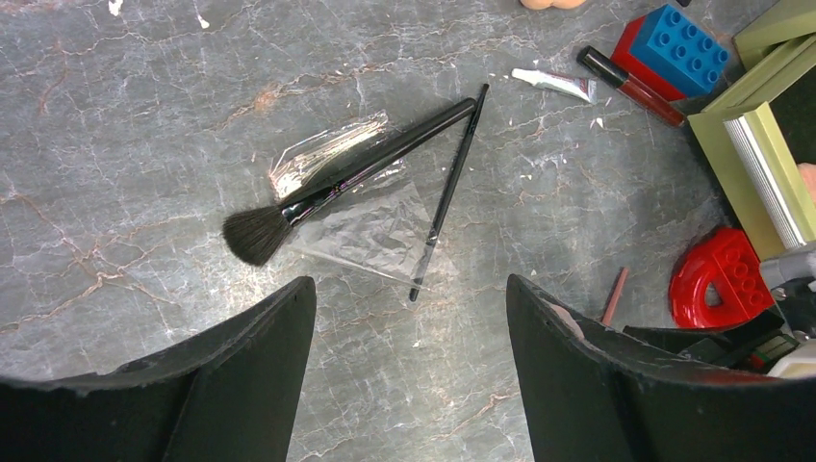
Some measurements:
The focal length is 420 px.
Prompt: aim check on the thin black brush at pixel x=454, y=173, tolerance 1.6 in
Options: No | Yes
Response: No

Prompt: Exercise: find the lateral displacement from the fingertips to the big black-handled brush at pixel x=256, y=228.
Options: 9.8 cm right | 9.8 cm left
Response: 9.8 cm left

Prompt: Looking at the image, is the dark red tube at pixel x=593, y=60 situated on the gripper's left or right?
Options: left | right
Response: right

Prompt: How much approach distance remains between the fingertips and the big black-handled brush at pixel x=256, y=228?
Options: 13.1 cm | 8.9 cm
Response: 8.9 cm

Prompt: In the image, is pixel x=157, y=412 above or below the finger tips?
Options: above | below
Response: below

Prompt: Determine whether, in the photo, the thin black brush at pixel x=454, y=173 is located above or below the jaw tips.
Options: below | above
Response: above

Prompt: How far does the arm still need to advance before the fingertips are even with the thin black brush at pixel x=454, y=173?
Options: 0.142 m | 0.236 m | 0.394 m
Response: 0.142 m

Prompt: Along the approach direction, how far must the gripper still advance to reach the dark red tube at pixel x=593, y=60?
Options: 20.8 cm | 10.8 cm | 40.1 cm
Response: 20.8 cm

